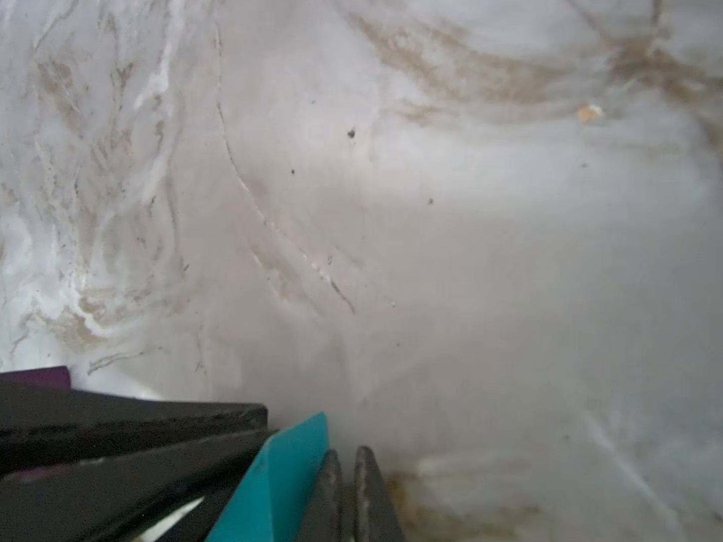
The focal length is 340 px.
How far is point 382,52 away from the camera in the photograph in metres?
0.108

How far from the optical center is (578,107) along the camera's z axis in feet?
0.279

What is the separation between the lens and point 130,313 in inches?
5.72

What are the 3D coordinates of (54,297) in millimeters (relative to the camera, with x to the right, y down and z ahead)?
(-163, 13, 171)

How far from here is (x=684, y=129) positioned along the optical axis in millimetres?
77

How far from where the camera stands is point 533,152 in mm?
88

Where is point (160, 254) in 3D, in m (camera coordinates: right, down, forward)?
(-0.086, -0.007, 0.141)

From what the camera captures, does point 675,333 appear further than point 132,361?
No

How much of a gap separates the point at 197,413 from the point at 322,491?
37mm

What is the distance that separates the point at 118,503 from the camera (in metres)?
0.059

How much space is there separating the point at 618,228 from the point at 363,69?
0.084 meters

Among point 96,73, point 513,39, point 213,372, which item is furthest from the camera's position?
point 96,73

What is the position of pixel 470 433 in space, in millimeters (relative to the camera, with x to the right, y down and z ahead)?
(28, 39, 86)

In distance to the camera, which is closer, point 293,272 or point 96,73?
point 293,272

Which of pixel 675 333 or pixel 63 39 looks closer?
pixel 675 333

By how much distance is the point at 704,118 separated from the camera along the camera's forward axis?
0.076m

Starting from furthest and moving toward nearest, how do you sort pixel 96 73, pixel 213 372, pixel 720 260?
pixel 96 73 → pixel 213 372 → pixel 720 260

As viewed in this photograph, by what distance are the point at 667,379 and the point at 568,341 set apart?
0.061 ft

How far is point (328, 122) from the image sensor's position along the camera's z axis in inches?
4.48

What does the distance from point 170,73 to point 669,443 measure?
207 mm

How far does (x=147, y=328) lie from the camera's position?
5.50 inches

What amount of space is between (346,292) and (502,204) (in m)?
0.049

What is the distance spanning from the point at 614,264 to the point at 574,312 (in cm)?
1.3
